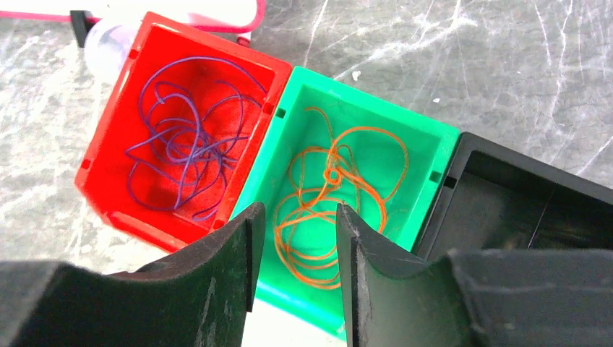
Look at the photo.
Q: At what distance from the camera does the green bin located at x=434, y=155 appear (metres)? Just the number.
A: 0.207
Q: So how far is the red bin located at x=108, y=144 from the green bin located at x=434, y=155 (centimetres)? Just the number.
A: 23.7
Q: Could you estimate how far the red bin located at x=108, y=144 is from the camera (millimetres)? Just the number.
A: 236
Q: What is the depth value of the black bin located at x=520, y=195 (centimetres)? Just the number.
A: 26.9
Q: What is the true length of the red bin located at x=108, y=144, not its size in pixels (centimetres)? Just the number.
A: 17.7
